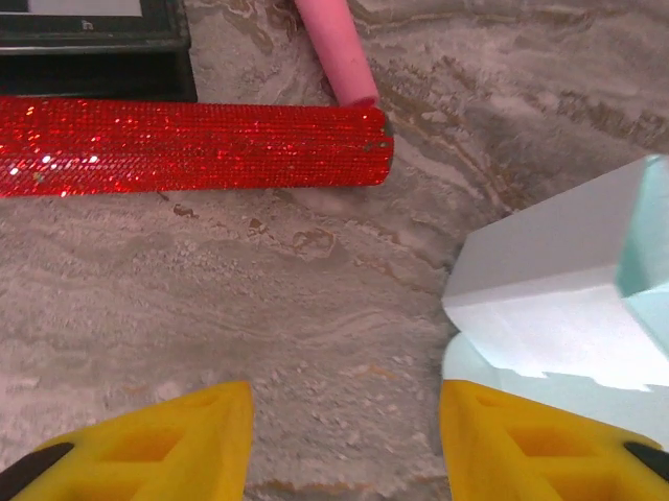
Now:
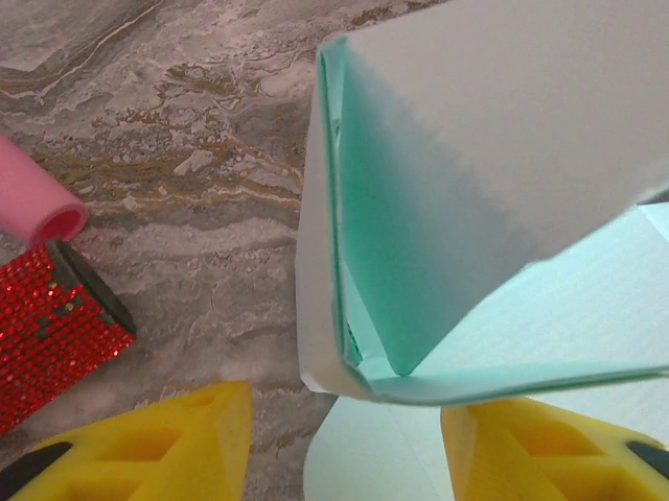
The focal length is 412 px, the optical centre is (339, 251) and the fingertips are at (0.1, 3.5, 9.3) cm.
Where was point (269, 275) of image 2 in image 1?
[447, 201]
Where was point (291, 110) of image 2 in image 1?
[500, 121]
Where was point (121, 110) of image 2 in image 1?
[408, 63]
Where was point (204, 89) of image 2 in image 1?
[458, 79]
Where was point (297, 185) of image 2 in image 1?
[484, 164]
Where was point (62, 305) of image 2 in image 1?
[380, 141]
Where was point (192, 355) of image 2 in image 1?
[389, 215]
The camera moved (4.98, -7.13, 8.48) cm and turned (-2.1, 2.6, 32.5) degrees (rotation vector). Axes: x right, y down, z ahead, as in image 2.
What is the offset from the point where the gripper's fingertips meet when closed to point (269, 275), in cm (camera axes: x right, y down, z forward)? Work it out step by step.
Same point in image 1: (447, 201)
Lens distortion: small
Corrected for the turn = (447, 201) rotated by (2.1, -2.6, -32.5) degrees = (381, 142)
Parallax in y = 142 - 275 = -133 px
Pixels from centre = 142 - 251 = -109 px
Depth = (focal length * move down - pixels from centre * move ahead) / parallax = (412 * (-7.13) - (-109) * 8.48) / (-133) = (-2937.56 - (-924.32)) / (-133) = -2013.24 / (-133) = 15.1 cm
Right of the camera = (x - centre x) * depth / focal length = (269 - 339) * 15.1 / 412 = -2.6 cm
Down from the camera = (y - centre y) * depth / focal length = (275 - 251) * 15.1 / 412 = 0.9 cm
Offset = (right, down, depth) - fingertips = (-2.6, 0.9, 15.1) - (0.1, 3.5, 9.3) = (-2.7, -2.6, 5.8) cm
Is that point where the fingertips would close? no
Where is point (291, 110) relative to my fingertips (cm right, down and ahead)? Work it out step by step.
Same point in image 1: (500, 121)
Lens distortion: small
Corrected for the turn = (500, 121) rotated by (2.1, -2.6, -32.5) degrees = (383, 45)
Parallax in x = 383 - 291 = 92 px
Pixels from centre = 383 - 339 = 44 px
Depth = (focal length * move right - pixels from centre * move ahead) / parallax = (412 * 4.98 - 44 * 8.48) / 92 = (2051.76 - 373.12) / 92 = 1678.64 / 92 = 18.2 cm
Right of the camera = (x - centre x) * depth / focal length = (291 - 339) * 18.2 / 412 = -2.1 cm
Down from the camera = (y - centre y) * depth / focal length = (110 - 251) * 18.2 / 412 = -6.2 cm
Offset = (right, down, depth) - fingertips = (-2.1, -6.2, 18.2) - (0.1, 3.5, 9.3) = (-2.2, -9.7, 8.9) cm
Is that point where the fingertips would close? no
